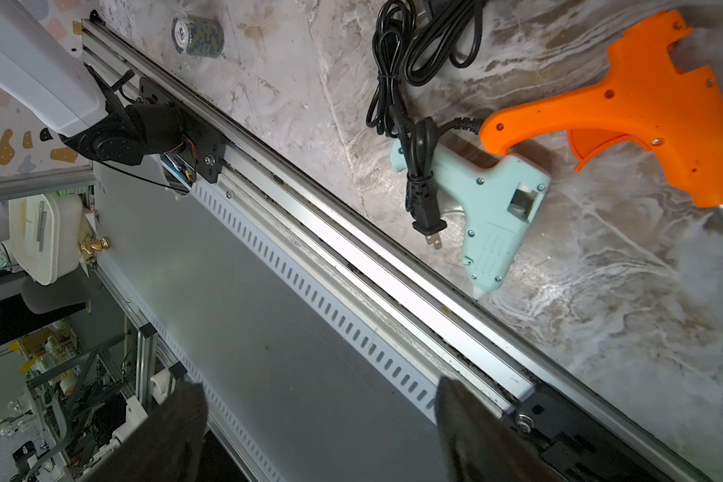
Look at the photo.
**Question:** How far do I shift left or right to line up with the orange gun at [652, 105]? Reply in plain English.
**Answer:** About 7.1 inches to the right.

**Question:** Say whether I should move up or down, in my camera's view, to point at the orange gun at [652, 105]. Reply in plain English.
**Answer:** It's up.

